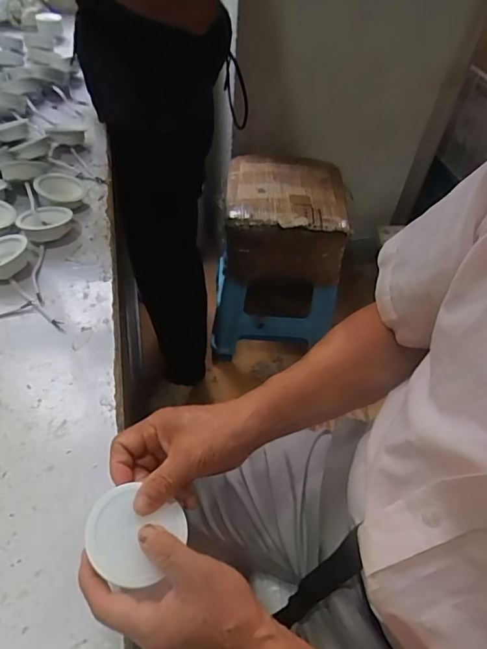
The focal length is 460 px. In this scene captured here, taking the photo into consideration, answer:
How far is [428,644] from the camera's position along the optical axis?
0.291 m

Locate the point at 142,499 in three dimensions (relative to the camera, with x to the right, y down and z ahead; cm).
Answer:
(-7.5, 13.0, 34.2)

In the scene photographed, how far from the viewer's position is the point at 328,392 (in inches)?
16.43

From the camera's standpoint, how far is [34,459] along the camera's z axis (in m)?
0.432

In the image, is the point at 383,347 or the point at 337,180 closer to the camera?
the point at 383,347

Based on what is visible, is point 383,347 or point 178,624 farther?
point 383,347

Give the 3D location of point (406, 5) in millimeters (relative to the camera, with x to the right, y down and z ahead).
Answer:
(407, -795, 1143)

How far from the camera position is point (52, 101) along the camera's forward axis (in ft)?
2.959

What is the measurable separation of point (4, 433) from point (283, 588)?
356 millimetres

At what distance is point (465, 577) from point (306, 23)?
1.181m

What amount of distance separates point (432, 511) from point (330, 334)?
19.3cm

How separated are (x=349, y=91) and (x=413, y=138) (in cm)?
26.9

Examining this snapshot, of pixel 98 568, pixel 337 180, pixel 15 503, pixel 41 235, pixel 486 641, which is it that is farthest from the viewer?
pixel 337 180

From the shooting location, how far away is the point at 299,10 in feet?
3.470

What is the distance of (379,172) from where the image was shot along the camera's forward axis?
1417mm

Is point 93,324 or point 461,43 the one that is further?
point 461,43

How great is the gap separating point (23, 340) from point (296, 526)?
371 mm

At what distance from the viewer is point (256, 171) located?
1200 millimetres

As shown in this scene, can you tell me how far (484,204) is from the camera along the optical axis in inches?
11.52

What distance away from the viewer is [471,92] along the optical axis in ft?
4.614

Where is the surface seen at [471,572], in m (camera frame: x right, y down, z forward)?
(0.143, 0.155, 0.288)

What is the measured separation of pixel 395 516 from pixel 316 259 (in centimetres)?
89.4

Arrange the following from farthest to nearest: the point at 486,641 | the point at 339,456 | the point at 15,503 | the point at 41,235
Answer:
1. the point at 41,235
2. the point at 339,456
3. the point at 15,503
4. the point at 486,641
